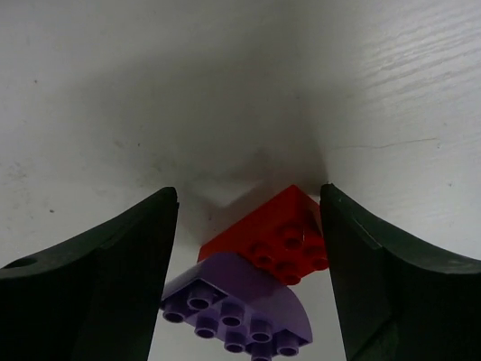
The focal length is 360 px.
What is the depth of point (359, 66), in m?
0.119
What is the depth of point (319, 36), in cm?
11.4
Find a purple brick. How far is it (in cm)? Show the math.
Location: (234, 302)
Edge pixels: (179, 276), (310, 341)
Size in the image = √((310 - 179)² + (341 - 276)²) = 146 px
Actual size ≈ 6.2 cm
Depth = focal length · actual size / size in the image = 360 · 6.2 / 146 = 15.3 cm
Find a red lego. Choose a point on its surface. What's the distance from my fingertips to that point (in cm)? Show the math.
Where the fingertips would meet: pixel (248, 193), depth ≈ 14.9 cm
Red lego: pixel (280, 238), depth ≈ 14.1 cm
Forward = object depth - fingertip depth = 14.1 - 14.9 = -0.8 cm
Right of the fingertips ≈ 1.3 cm
Down from the fingertips ≈ 1.7 cm
Straight-line distance = √(forward² + right² + down²) = √((-0.8)² + 1.3² + 1.7²) = 2.3 cm
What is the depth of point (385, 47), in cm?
11.5
